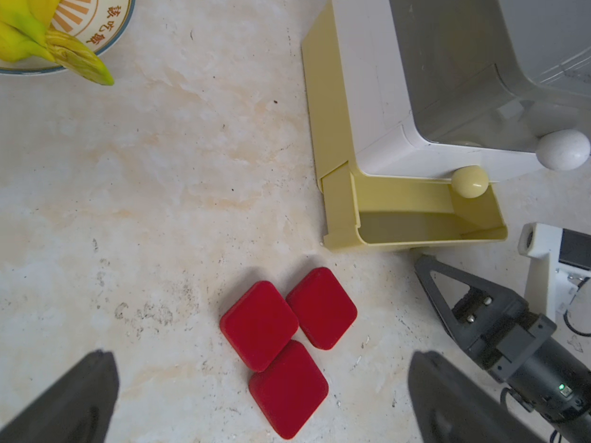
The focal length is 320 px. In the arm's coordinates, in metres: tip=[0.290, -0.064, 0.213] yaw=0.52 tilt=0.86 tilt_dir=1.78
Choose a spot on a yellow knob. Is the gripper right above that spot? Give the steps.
Yellow knob: pixel (471, 178)
Spot straight below the gripper: (173, 320)
Gap right in the image ≈ 0.236 m
Gap up in the image ≈ 0.110 m
Image right, in the arm's axes = (cos(yaw), sin(yaw)) = (cos(0.52), sin(0.52)) = (0.868, 0.497)
Image up, in the arm's axes = (-sin(yaw), cos(yaw)) = (-0.497, 0.868)
Move = gap right × image right + gap up × image up = 0.236 × (0.868, 0.497) + 0.110 × (-0.497, 0.868) = (0.150, 0.213) m
New position = tip + move = (0.290, -0.064) + (0.150, 0.213) = (0.440, 0.149) m
Length of the move = √(0.150² + 0.213²) = 0.261 m
Lined up (within 0.02 m)? 0.261 ≥ 0.02, so no
